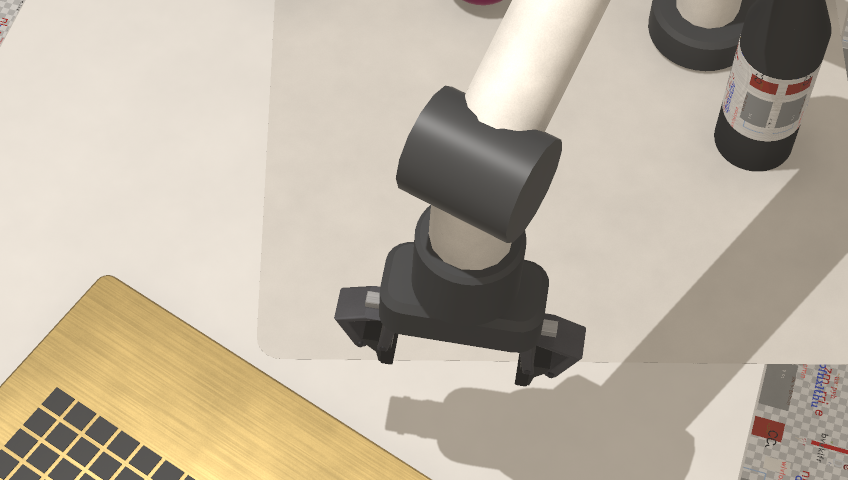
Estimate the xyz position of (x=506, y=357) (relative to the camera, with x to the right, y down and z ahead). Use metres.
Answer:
(0.058, 0.083, 1.287)

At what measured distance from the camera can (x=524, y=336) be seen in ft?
3.619

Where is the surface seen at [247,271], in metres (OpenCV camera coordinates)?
(-0.127, 0.023, 1.319)

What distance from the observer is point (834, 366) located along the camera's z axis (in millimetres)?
2073

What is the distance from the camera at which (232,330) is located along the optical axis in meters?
1.293

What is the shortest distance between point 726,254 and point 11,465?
1.732 ft

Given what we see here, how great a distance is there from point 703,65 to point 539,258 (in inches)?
8.44

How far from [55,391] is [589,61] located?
1.588 feet

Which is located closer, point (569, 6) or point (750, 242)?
point (569, 6)

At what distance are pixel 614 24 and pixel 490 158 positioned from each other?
1.632 feet

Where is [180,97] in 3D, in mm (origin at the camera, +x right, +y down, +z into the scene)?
(-186, -109, 1398)

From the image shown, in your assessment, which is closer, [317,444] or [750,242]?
[317,444]

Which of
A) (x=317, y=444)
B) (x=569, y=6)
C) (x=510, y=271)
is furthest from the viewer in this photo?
(x=317, y=444)

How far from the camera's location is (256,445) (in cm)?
123.4

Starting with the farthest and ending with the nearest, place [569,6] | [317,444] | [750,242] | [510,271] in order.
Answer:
[750,242], [317,444], [510,271], [569,6]

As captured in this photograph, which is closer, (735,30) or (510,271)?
(510,271)

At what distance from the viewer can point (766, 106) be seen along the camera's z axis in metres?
1.305

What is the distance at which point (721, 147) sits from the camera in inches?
54.18

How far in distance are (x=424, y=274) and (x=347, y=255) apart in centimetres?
26.5

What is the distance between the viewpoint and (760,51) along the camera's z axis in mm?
1263

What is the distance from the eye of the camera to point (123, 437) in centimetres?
123.3

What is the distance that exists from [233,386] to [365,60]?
0.303 m

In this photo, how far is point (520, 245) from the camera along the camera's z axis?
106.6 centimetres
